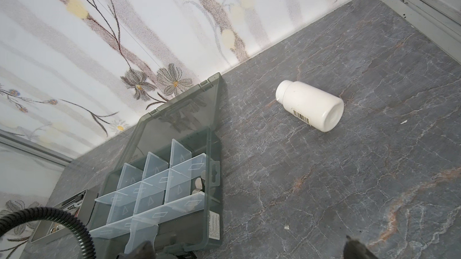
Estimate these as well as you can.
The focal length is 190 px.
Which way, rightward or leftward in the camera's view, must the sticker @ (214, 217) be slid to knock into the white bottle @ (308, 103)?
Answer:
rightward
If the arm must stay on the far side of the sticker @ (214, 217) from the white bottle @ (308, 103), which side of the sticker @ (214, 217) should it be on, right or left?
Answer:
left
